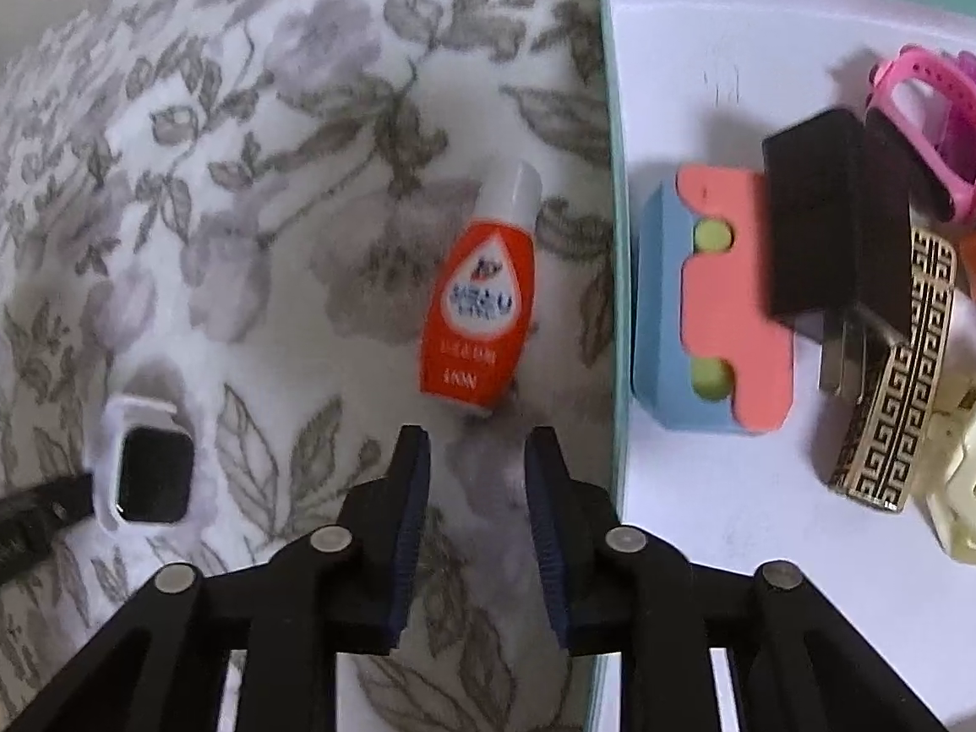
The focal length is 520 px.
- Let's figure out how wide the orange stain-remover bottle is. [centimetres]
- 2.6 cm
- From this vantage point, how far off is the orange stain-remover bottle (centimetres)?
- 13.4 cm
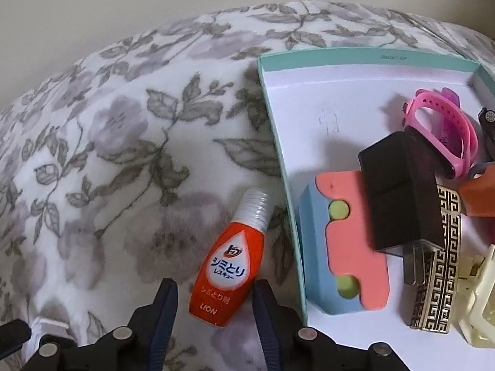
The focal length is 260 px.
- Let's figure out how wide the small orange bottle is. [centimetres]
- 2.5 cm
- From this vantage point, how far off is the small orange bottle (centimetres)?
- 11.5 cm
